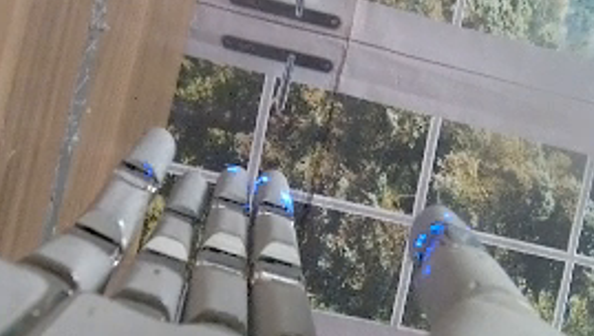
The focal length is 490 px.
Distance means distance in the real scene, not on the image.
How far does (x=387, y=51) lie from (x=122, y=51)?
0.32 m

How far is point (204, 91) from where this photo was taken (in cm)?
55.2

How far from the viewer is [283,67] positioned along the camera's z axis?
55.9 cm

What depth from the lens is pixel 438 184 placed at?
0.57 meters

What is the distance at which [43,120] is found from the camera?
0.25 m

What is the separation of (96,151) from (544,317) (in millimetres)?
526

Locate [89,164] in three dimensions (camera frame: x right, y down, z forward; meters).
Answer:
(-0.138, -0.001, 0.329)

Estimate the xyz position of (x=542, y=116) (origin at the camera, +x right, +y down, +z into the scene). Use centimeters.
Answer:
(28.6, -5.4, 58.2)

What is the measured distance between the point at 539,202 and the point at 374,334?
243 mm

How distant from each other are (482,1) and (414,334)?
36.3 cm

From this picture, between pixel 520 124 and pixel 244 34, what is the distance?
331 mm

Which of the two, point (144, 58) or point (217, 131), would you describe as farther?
point (217, 131)

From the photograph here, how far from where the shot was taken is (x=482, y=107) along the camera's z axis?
1.894 ft

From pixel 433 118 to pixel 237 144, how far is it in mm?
226

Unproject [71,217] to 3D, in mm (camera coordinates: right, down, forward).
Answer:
(-147, 31, 322)

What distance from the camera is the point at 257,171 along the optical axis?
1.816 feet

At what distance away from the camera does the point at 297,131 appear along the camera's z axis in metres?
0.56

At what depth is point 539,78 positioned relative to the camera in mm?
582

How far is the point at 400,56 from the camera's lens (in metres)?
0.57
